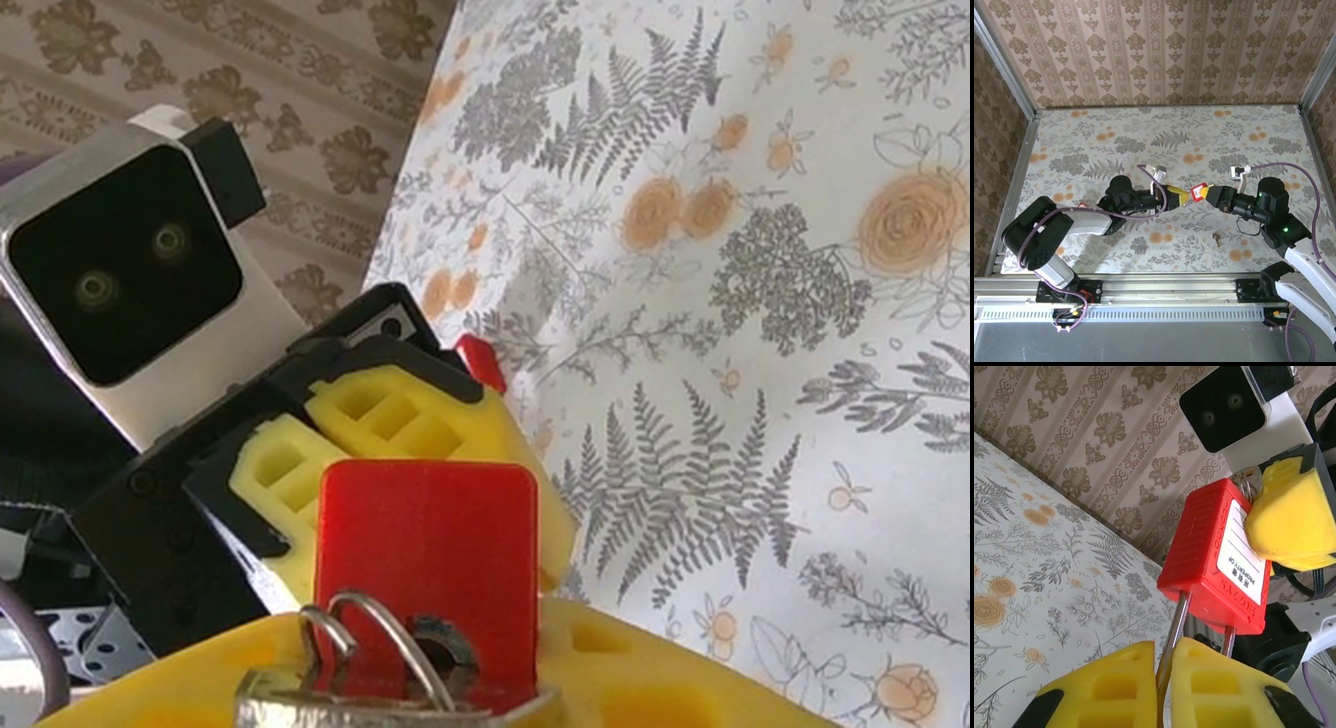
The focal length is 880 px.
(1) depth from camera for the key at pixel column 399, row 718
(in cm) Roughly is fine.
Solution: 6 cm
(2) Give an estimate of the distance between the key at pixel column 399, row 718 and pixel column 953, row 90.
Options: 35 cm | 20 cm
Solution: 35 cm
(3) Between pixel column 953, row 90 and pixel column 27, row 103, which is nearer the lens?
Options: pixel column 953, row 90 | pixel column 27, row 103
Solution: pixel column 953, row 90
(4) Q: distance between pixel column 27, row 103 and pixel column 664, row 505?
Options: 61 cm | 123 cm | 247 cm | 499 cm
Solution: 61 cm
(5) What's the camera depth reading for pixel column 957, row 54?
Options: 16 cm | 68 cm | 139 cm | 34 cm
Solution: 34 cm
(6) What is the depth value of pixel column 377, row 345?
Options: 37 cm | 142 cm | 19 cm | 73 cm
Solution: 19 cm
